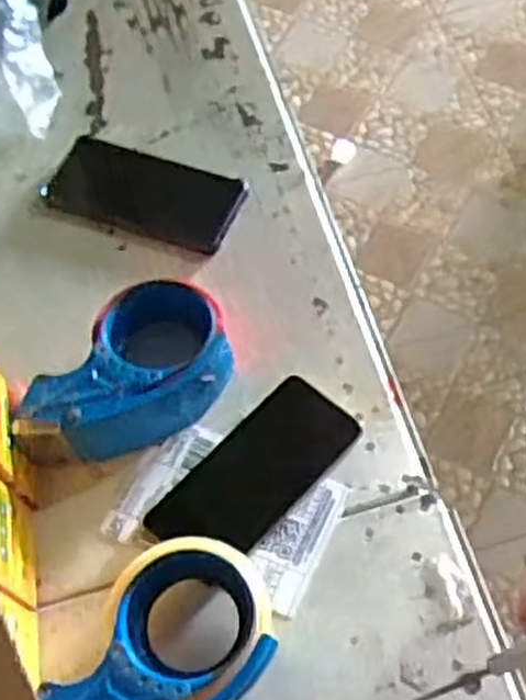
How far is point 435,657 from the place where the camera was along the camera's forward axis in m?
0.513

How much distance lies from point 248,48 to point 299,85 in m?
1.146

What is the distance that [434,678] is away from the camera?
0.506 m

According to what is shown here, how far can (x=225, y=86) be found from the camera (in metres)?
0.802

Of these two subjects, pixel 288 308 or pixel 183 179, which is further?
pixel 183 179

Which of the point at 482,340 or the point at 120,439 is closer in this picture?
the point at 120,439

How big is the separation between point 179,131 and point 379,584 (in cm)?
45.0

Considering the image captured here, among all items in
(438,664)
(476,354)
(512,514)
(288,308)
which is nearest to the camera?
(438,664)

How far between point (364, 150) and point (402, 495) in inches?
53.01

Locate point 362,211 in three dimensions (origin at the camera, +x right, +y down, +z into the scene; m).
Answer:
(0.208, -0.284, 1.738)

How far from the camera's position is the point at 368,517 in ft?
1.872

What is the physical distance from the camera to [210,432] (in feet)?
2.004

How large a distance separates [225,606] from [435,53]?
170.2 centimetres

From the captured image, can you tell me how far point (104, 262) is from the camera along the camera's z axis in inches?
27.78

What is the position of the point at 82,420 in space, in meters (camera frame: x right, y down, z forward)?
(-0.119, 0.048, 0.567)

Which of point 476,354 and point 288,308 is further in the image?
point 476,354

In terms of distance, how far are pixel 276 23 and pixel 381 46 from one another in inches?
9.83

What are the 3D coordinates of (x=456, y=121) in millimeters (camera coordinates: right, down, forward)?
(425, -498, 1844)

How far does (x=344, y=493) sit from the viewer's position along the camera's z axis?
0.582 m

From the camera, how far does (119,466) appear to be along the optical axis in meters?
0.610

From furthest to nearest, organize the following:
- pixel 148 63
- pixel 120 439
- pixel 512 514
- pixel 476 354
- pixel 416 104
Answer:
pixel 416 104 > pixel 476 354 > pixel 512 514 > pixel 148 63 > pixel 120 439

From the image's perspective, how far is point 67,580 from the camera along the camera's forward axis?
573 millimetres

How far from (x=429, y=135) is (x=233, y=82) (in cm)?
111.0
